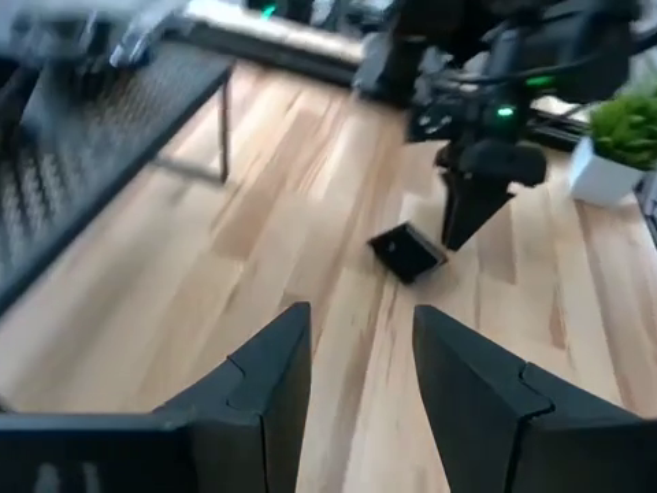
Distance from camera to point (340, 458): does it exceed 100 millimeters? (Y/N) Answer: Y
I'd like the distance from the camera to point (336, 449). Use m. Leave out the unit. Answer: 0.318
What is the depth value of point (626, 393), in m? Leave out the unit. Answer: 0.388
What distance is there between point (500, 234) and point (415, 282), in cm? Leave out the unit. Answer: 14.3
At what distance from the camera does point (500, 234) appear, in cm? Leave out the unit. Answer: 51.3
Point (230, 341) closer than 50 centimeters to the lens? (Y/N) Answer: Y
